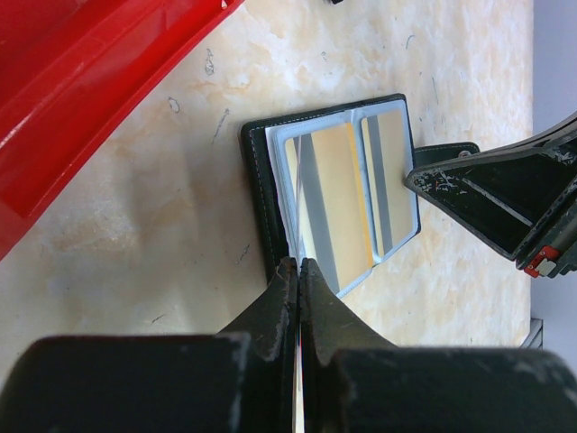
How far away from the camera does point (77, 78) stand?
0.279ft

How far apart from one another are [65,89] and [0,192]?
25 mm

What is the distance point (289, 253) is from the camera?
17.9 centimetres

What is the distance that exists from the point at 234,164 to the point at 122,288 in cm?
6.8

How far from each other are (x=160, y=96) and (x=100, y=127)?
52mm

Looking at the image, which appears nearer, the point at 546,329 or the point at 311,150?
the point at 311,150

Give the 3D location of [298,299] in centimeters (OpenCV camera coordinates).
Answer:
(0.3, 2.2, 10.4)

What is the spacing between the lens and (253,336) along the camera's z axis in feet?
0.254

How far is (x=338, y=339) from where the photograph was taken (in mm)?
75

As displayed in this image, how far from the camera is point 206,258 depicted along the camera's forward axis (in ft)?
0.531

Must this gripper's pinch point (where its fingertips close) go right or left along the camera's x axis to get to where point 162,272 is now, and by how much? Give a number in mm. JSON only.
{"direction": "left", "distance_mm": 52}

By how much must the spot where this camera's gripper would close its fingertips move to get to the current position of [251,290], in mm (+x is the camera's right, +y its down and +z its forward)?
(-21, 15, 32)

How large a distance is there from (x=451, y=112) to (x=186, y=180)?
281 millimetres

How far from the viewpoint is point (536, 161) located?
0.673 ft

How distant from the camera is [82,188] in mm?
127

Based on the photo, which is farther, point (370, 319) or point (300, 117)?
point (370, 319)

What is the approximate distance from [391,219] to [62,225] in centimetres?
19.0

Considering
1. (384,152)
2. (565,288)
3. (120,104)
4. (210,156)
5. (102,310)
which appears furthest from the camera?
(565,288)

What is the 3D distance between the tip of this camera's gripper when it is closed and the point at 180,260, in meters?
0.047

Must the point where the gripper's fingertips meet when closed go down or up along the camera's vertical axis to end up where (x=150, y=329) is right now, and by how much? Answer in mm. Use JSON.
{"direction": "down", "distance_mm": 23}

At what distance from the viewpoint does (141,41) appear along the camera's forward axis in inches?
3.91

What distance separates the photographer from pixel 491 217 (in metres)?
0.229

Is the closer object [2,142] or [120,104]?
[2,142]

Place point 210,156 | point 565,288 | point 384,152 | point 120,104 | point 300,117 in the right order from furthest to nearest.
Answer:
point 565,288 → point 384,152 → point 300,117 → point 210,156 → point 120,104

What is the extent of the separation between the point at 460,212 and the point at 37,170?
0.222 metres

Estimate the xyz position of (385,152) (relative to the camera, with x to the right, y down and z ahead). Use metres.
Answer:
(0.061, -0.040, 0.243)

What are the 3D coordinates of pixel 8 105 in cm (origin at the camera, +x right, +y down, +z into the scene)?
(-5.4, -2.1, 7.5)
